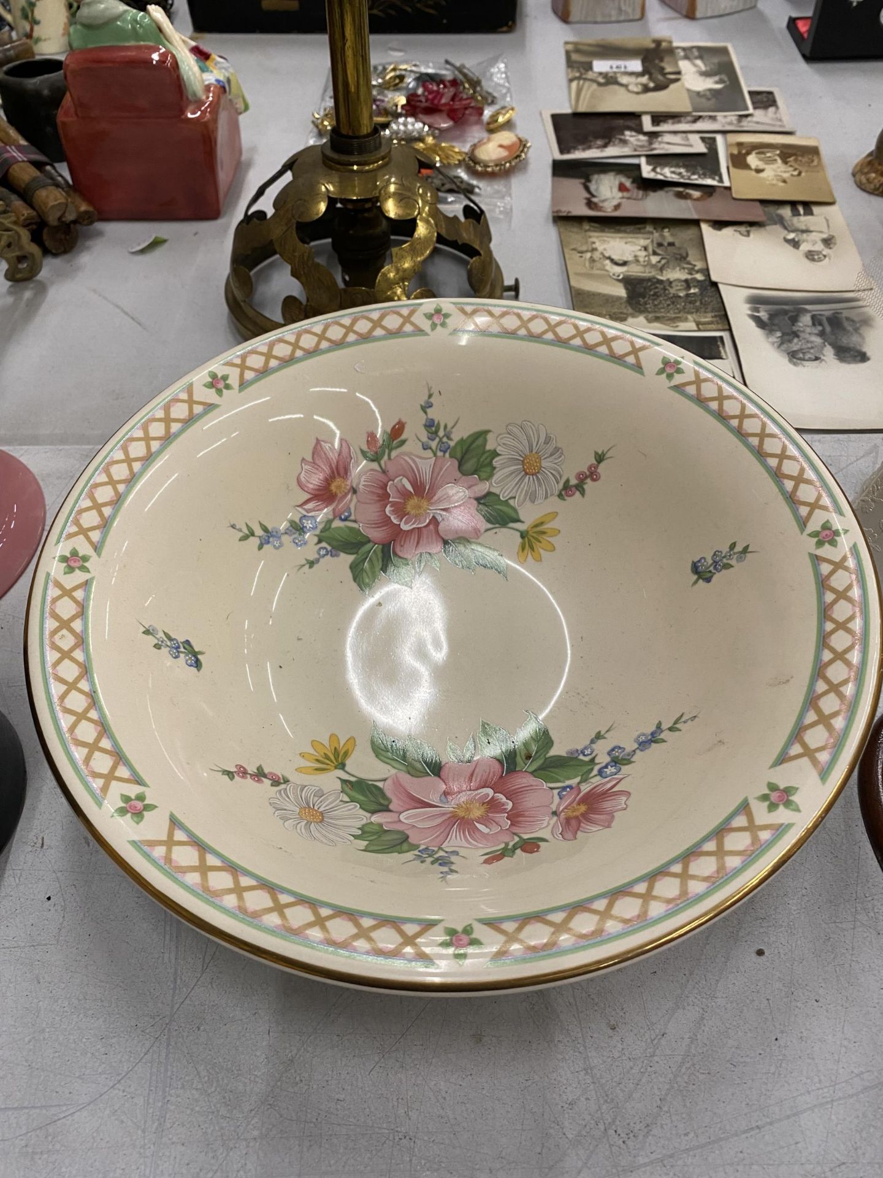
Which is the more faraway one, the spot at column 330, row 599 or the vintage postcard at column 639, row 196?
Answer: vintage postcard at column 639, row 196
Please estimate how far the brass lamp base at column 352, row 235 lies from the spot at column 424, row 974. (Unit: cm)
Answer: 46.7
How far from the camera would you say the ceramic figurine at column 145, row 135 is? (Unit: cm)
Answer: 85.5
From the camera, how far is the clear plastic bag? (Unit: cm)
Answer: 97.3
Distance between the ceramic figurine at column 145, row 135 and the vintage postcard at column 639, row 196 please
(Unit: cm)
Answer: 30.8
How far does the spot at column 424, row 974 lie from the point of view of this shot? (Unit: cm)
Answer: 49.5
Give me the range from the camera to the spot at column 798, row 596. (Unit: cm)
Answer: 56.8
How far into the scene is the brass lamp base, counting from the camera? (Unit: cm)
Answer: 81.6
